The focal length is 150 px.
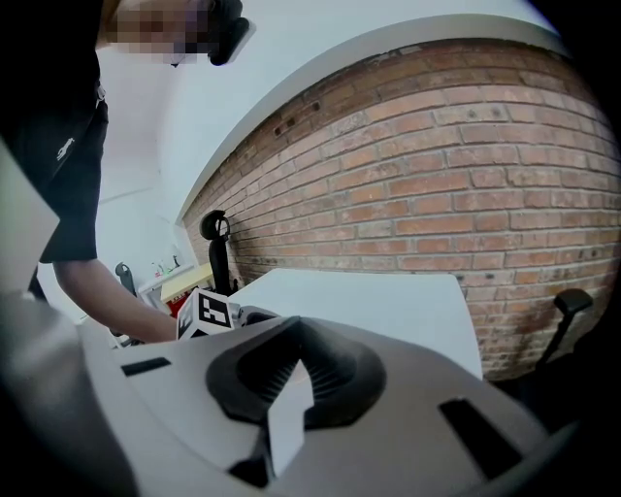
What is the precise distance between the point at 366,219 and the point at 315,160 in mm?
268

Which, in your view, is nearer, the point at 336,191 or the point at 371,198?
the point at 371,198

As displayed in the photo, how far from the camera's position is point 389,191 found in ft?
1.25

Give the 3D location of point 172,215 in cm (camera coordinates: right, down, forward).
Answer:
(-191.2, -44.0, 161.9)

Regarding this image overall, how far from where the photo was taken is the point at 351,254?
20.51 inches

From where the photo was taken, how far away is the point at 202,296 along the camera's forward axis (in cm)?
18.6

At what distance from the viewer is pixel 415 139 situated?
0.938ft

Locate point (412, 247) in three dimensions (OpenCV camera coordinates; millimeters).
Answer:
(318, 0, 391)

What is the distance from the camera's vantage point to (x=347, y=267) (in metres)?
0.55

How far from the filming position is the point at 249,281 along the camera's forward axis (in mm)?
1048

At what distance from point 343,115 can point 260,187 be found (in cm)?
46.6

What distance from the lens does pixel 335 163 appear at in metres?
0.44

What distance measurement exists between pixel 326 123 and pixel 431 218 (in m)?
0.44

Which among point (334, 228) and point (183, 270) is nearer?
point (334, 228)

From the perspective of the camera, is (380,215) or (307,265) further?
(307,265)

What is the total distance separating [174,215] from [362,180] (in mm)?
2231

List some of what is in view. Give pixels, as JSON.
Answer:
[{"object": "brick wall", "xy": [467, 175]}]

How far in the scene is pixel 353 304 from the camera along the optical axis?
384 mm
